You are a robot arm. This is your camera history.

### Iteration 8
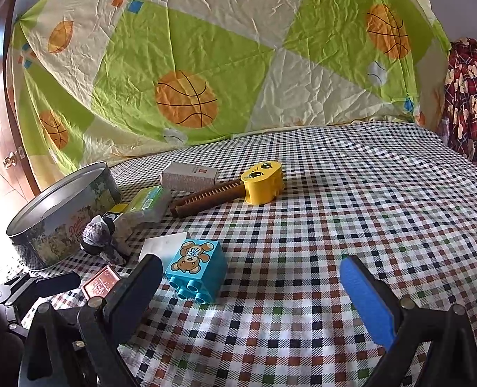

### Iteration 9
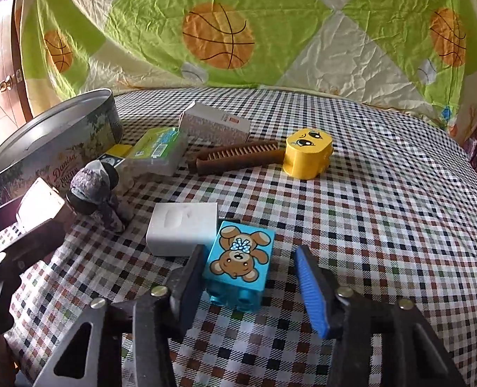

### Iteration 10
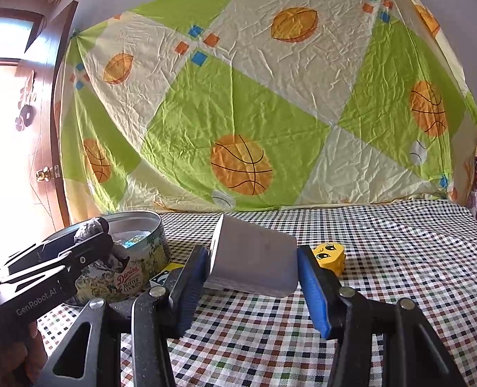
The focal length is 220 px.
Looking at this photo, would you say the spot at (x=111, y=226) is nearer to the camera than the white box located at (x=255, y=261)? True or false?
false
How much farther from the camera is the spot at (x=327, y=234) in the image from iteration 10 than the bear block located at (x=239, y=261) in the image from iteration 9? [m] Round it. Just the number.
0.27
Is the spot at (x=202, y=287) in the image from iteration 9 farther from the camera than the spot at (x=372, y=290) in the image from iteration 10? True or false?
false
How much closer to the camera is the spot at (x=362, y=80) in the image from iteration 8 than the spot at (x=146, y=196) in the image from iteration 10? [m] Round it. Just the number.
0.22
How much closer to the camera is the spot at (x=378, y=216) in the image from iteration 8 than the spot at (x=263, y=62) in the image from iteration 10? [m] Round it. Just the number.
0.28
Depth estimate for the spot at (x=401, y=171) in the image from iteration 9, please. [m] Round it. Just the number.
0.22
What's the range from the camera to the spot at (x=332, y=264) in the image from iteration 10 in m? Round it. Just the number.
0.23
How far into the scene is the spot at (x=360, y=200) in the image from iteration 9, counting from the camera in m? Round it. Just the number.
0.18
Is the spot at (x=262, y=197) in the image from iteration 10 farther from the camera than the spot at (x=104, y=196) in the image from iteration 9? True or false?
true
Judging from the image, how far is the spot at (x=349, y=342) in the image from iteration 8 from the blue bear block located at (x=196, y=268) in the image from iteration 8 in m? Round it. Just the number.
0.11
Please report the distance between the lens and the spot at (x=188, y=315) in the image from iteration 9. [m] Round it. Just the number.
0.07
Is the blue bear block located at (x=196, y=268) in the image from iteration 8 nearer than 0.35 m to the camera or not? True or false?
true
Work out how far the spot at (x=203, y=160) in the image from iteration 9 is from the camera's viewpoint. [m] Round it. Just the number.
0.21
